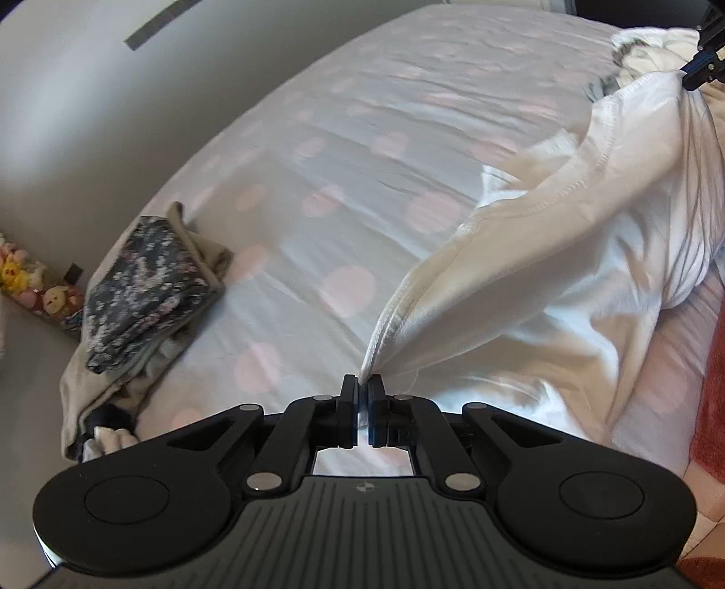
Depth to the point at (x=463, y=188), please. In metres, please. 0.413 metres
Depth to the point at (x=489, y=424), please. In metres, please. 0.081 metres
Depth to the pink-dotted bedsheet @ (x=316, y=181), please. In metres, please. 0.538 metres
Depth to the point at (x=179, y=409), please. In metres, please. 0.420 metres
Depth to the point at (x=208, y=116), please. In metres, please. 1.406 metres
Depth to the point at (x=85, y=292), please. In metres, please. 1.501 metres
